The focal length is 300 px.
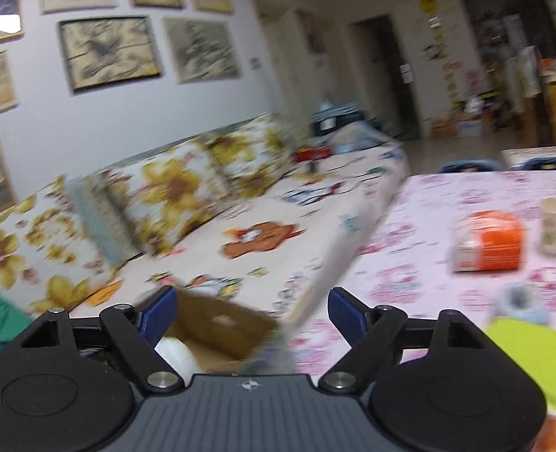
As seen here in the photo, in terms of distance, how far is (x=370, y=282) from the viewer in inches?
16.88

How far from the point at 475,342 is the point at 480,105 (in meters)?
3.885

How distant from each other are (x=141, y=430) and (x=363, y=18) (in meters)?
4.149

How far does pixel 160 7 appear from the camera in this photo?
127.0 centimetres

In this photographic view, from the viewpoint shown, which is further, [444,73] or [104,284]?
[444,73]

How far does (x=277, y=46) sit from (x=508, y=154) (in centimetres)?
243.3

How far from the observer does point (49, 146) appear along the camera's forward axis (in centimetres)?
92.5

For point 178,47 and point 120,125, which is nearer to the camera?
point 120,125

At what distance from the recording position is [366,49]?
11.356 feet

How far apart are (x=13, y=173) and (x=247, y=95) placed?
1486 mm

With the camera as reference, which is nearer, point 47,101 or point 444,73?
point 47,101

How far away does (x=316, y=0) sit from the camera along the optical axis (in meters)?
2.752

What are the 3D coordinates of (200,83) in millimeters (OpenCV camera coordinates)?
(-429, -808, 1545)

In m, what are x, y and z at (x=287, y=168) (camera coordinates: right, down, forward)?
(0.055, -0.317, 1.655)

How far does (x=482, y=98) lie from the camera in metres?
2.740

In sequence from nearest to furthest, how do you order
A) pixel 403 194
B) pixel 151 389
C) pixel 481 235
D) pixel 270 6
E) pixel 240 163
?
1. pixel 151 389
2. pixel 481 235
3. pixel 403 194
4. pixel 240 163
5. pixel 270 6

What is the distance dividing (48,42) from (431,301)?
1540 millimetres

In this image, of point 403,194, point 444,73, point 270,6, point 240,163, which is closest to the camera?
point 403,194

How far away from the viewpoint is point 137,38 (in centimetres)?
119.0

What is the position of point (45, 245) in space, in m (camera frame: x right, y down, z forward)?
(-0.685, 0.064, 0.703)

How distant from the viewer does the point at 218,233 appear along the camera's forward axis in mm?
1073

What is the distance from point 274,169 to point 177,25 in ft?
3.349

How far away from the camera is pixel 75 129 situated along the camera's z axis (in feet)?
3.322
